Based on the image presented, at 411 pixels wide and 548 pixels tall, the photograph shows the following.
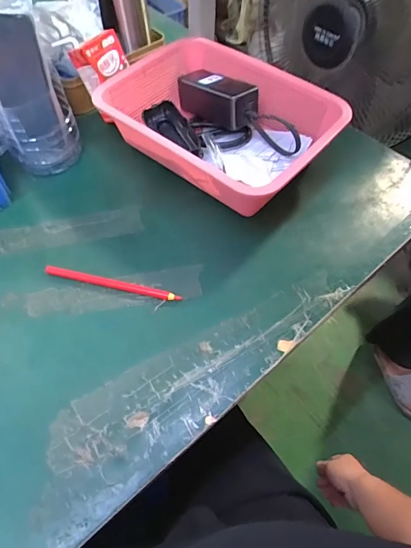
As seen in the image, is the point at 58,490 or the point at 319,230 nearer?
the point at 58,490

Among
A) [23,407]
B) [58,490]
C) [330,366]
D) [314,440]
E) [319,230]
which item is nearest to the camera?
[58,490]

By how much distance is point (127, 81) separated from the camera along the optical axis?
543 mm

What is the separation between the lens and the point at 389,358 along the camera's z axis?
1.098 meters

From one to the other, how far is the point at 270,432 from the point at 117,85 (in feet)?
2.979

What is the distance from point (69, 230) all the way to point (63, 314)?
12.0 centimetres

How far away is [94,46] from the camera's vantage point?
0.525 meters

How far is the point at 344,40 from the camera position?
57.5 centimetres

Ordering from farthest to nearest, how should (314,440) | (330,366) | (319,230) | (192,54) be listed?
1. (330,366)
2. (314,440)
3. (192,54)
4. (319,230)

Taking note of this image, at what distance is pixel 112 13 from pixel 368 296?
1188 mm

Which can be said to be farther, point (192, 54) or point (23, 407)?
point (192, 54)

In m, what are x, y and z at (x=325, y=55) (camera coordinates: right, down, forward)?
(0.193, -0.351, 0.603)

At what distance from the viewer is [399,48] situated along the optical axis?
23.29 inches

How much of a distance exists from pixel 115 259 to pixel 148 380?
162 millimetres

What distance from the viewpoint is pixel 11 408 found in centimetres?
38.0

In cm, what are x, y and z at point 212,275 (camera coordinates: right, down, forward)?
(0.8, 0.2, 44.8)

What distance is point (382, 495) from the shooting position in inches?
19.25

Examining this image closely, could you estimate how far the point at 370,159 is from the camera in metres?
0.555

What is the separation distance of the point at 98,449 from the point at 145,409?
0.054 m

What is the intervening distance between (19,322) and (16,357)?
4.0 cm

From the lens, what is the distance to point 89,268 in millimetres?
459

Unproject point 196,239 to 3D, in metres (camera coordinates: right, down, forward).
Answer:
(-0.012, -0.044, 0.471)

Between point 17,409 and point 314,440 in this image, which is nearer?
point 17,409
